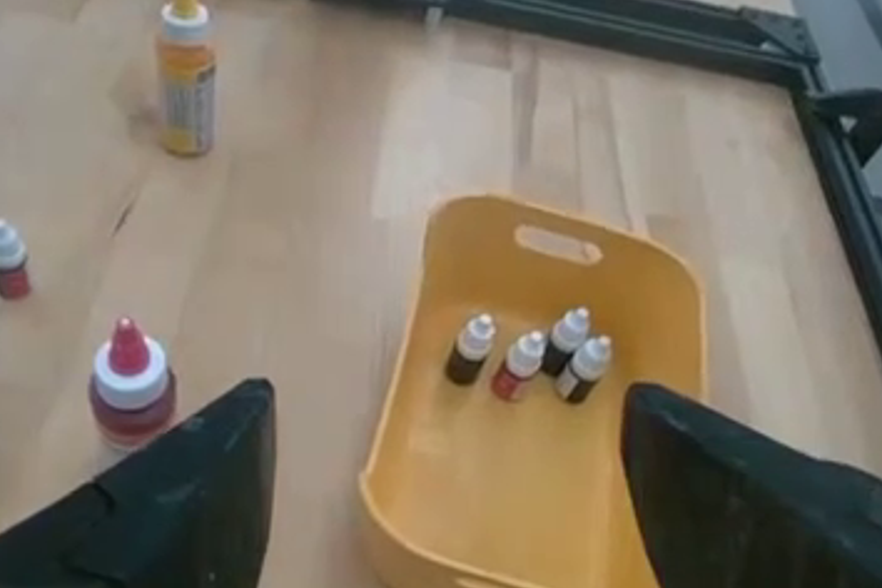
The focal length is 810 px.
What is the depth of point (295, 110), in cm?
56.9
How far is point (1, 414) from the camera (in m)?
0.393
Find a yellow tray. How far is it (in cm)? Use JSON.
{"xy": [502, 526], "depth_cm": 39.5}
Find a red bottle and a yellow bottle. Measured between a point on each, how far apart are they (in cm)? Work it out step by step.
Red bottle: at (130, 382), depth ≈ 30.8 cm
Yellow bottle: at (185, 58), depth ≈ 47.1 cm
Offset in the image plane ≈ 17.3 cm
Depth offset = 47.1 − 30.8 = 16.3 cm
Straight-line distance = √(offset in the image plane² + depth offset²) = √(17.3² + 16.3²) = 23.8 cm
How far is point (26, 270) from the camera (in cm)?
44.8
